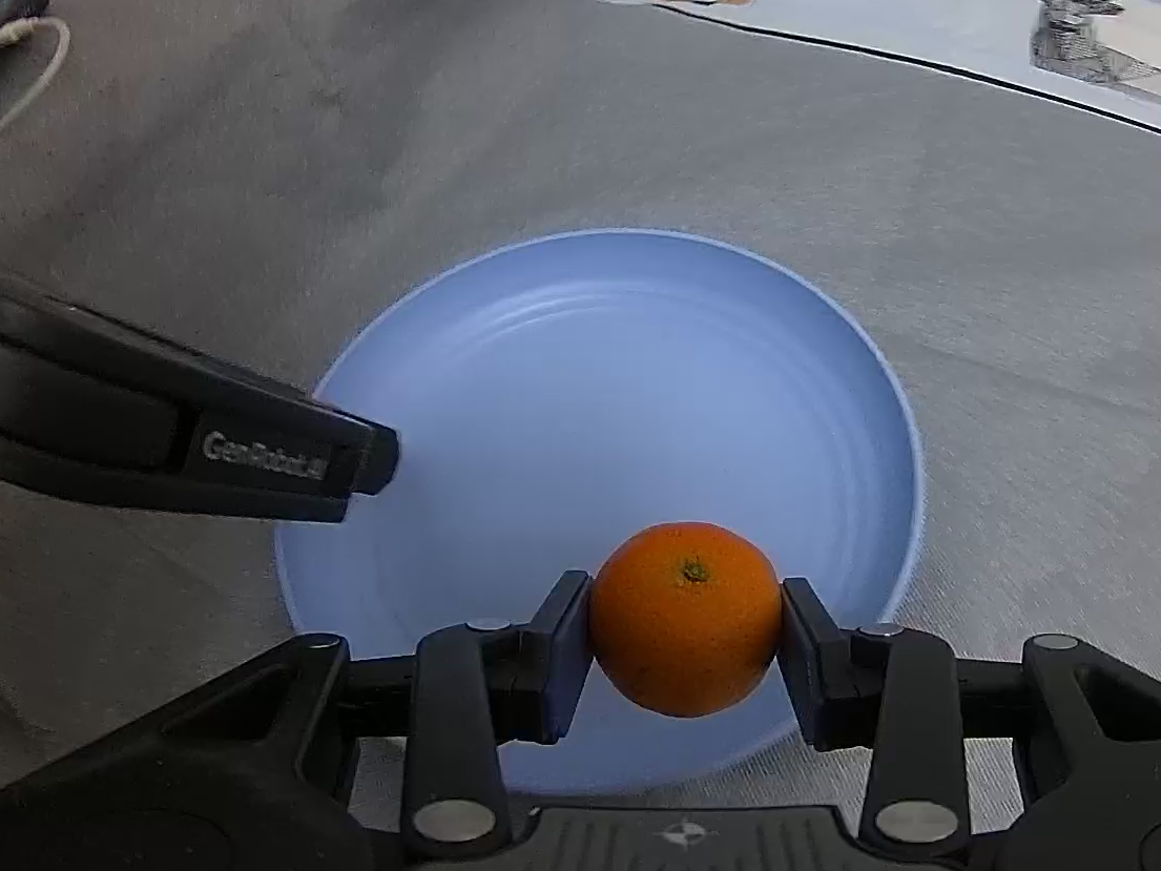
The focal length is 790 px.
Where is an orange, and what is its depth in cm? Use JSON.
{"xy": [685, 606], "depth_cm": 12.1}
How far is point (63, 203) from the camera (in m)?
0.204
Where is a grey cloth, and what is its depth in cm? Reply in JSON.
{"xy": [335, 80], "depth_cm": 29.3}
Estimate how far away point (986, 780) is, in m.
0.176
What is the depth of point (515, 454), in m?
0.249
